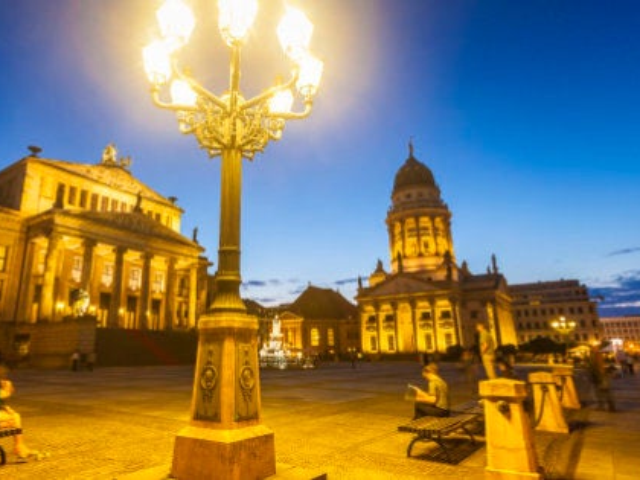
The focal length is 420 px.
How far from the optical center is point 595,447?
7640mm

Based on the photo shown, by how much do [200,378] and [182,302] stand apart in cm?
4783

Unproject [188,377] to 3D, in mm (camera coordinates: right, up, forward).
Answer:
(-7131, -7360, 22004)

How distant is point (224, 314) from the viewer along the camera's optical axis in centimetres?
485

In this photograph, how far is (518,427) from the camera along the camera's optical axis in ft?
17.5

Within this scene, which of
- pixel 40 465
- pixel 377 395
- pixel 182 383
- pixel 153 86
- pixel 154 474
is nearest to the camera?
pixel 154 474

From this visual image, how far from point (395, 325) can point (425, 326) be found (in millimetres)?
5022

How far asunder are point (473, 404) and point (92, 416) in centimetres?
861

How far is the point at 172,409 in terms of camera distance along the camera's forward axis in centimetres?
1051

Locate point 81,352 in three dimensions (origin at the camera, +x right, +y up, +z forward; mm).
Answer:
(-16751, -7901, 28000)

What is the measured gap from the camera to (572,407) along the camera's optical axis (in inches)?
494

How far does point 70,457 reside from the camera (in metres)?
5.91

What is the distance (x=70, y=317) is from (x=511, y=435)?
3234 centimetres

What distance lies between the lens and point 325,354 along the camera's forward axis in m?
65.1

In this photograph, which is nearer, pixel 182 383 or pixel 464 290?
pixel 182 383

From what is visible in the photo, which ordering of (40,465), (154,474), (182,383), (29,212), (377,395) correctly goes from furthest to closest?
(29,212), (182,383), (377,395), (40,465), (154,474)

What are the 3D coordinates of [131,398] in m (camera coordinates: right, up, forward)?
(-5.82, -4.88, 12.46)

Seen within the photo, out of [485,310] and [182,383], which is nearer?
[182,383]

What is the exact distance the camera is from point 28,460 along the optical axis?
5.74m

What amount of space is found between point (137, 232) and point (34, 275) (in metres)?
9.82

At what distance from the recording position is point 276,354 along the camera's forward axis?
130ft

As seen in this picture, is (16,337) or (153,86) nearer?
(153,86)

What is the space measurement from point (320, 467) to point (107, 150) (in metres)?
52.5
